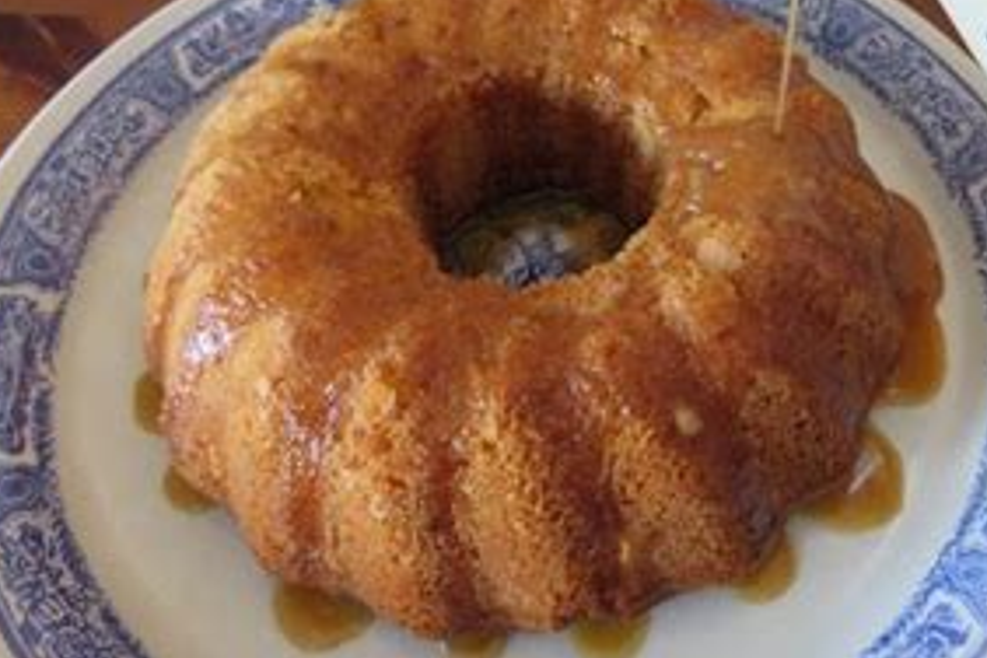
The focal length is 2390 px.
* **direct distance the point at 778,383–the golden brown bundt cake at 495,372:** 0.067 m.
* **distance camera to the golden brown bundt cake at 495,372:** 0.550 m.
* **the point at 659,463 distance to camera:** 0.552 m.
* **distance from the point at 659,463 to the point at 540,467:** 0.027 m.
* **the point at 778,383 z distance from camera:** 0.565 m.
* **the point at 540,467 z distance from camera:** 0.548 m.
